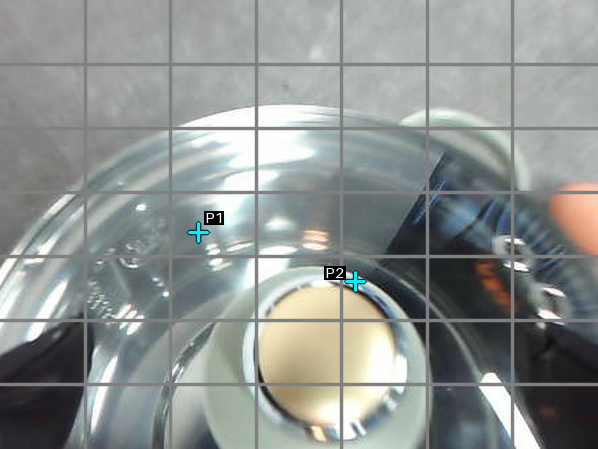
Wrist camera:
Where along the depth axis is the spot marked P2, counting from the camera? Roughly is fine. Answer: 0.19 metres
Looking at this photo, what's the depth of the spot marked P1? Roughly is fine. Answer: 0.28 metres
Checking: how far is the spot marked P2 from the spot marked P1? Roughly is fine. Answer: 0.12 metres
